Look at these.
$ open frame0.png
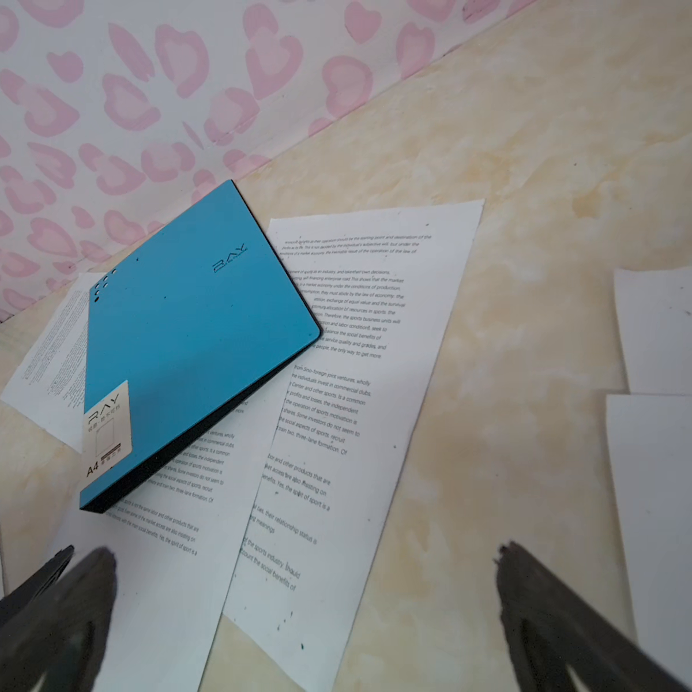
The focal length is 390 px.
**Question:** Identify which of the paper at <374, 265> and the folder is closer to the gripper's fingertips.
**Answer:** the paper

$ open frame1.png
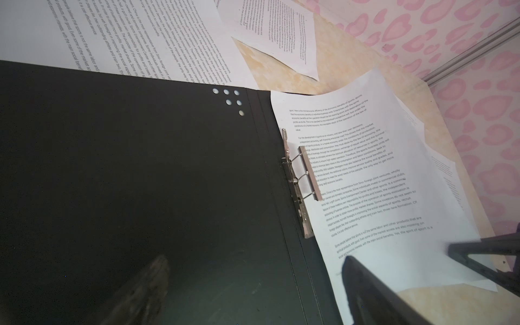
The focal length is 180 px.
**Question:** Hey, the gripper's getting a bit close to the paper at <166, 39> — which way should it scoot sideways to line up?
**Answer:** left

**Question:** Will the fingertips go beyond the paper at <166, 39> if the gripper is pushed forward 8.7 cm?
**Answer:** no

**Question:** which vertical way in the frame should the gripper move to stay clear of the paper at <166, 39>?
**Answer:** down

